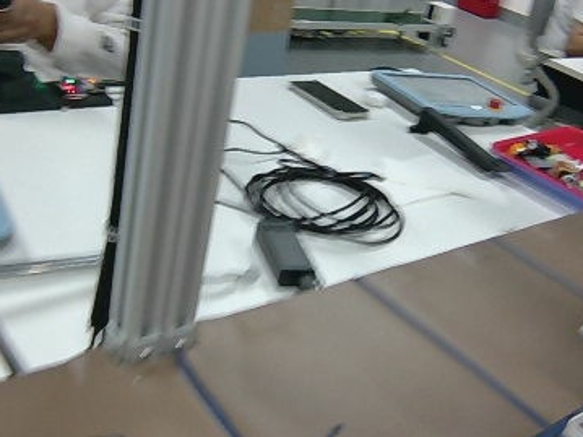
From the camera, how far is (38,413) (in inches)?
20.97

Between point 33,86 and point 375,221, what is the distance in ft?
1.804

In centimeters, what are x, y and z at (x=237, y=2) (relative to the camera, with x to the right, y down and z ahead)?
(-3.4, -13.7, 47.2)

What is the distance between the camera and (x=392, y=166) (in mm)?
1239

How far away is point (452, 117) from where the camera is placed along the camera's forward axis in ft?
4.723

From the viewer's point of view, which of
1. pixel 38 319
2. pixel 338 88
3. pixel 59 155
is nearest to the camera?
pixel 38 319

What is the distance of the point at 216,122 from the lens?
0.512 metres

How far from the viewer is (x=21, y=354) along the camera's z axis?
68.0 cm

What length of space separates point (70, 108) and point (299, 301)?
24.50 inches

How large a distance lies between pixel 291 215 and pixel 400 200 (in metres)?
0.202

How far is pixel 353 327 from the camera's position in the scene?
70.0 centimetres

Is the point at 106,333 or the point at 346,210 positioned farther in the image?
the point at 346,210

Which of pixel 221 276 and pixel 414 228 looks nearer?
pixel 221 276

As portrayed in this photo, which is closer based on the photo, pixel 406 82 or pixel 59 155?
pixel 59 155

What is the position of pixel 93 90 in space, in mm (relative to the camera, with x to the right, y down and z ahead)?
(-317, -206, 1205)

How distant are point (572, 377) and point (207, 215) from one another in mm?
388

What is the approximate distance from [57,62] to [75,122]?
268 millimetres

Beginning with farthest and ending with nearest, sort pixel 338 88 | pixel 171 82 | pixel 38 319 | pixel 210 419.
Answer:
pixel 338 88, pixel 38 319, pixel 210 419, pixel 171 82

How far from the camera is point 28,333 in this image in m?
0.704

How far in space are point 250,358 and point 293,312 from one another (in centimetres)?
8.3

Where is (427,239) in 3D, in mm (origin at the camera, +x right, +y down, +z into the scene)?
(190, 29, 1045)

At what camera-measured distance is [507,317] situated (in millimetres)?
771

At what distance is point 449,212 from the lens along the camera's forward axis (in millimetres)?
1133
